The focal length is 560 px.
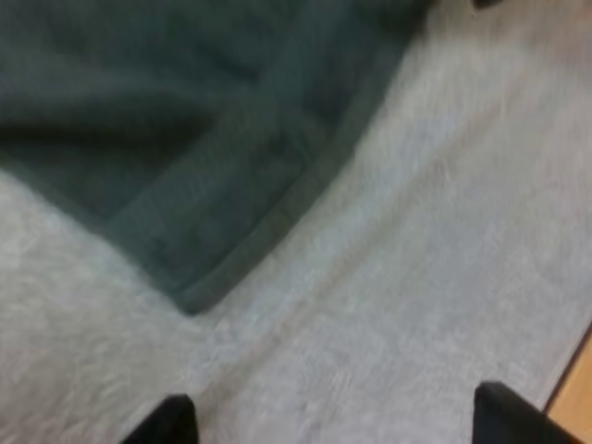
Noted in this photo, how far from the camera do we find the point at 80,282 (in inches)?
11.45

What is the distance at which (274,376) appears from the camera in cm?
30.5

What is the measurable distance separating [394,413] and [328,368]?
0.045 meters

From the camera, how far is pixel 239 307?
310 mm

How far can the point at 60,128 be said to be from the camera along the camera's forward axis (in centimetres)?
30.5

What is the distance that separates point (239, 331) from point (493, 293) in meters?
0.165

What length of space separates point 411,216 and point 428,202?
17 millimetres

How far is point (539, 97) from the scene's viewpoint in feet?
1.367

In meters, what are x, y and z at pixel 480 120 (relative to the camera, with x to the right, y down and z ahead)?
(0.119, -0.077, 0.394)

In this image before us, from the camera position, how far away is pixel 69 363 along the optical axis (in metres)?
0.279

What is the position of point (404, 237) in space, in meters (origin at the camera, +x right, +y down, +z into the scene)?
(0.060, 0.004, 0.352)

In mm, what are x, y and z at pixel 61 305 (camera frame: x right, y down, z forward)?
(-124, 37, 285)

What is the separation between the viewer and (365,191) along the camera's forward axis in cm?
35.3

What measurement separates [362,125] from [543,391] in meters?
0.202

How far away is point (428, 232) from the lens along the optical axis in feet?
1.177

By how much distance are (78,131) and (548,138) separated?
31.5cm

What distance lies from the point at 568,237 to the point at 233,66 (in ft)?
0.826

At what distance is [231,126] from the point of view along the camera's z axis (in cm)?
33.6
